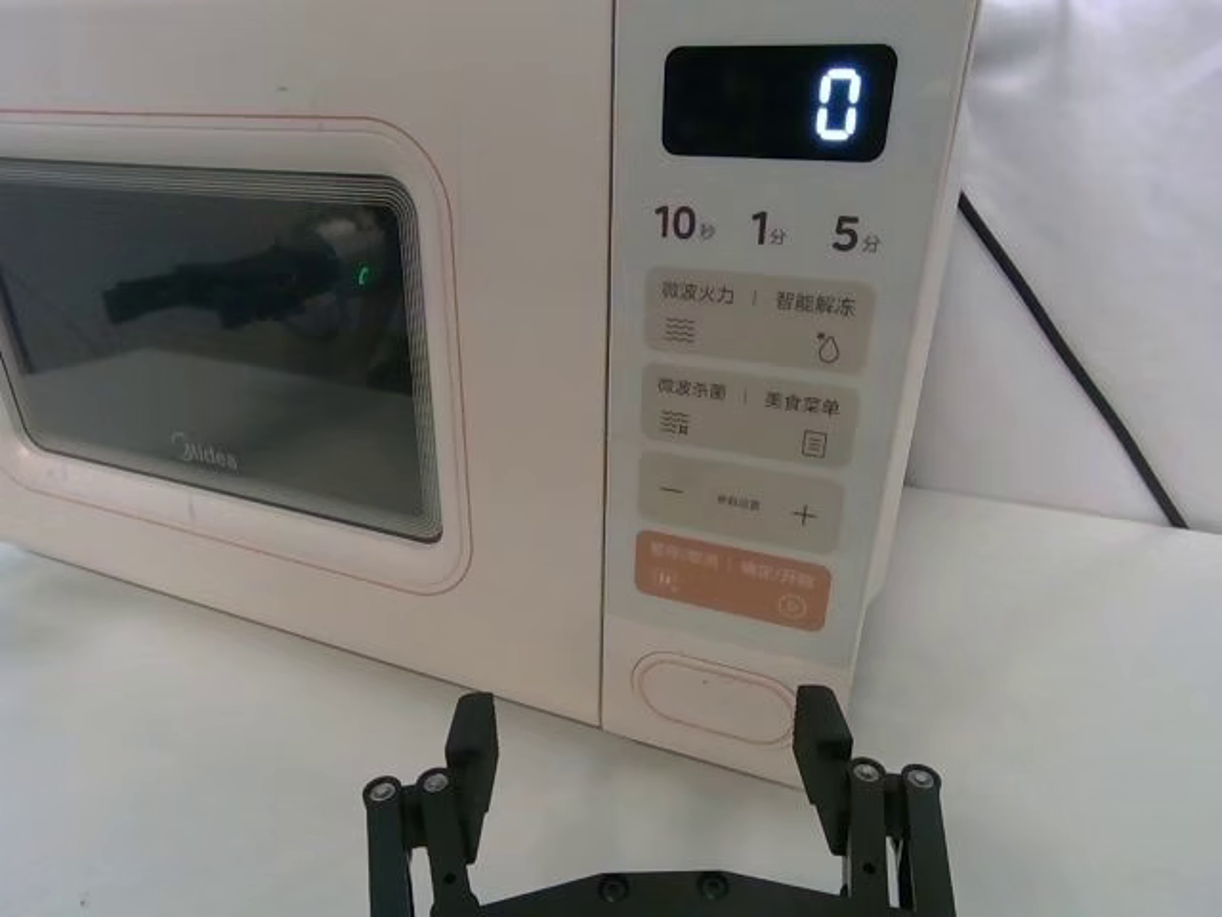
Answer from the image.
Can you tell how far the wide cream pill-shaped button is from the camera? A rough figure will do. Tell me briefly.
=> Estimated at 246 mm.
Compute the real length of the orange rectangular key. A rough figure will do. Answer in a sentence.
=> It's about 58 mm long.
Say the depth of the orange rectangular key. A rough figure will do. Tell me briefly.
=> 224 mm or so.
